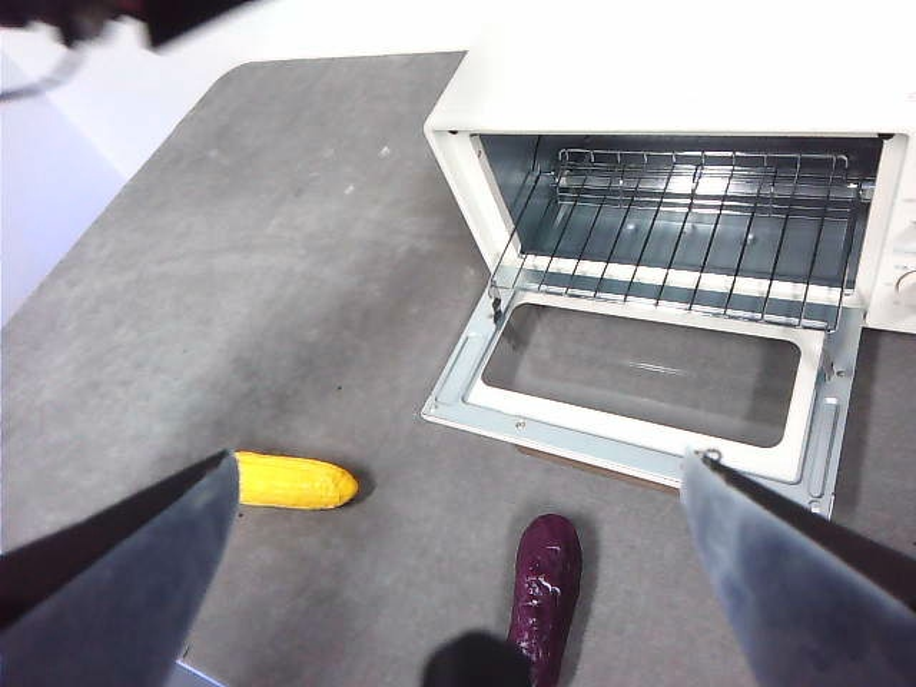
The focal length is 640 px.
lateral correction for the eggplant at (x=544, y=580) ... right
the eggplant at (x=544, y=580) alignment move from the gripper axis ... 4.8 cm right; 21.9 cm down
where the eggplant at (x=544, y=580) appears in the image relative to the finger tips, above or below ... below
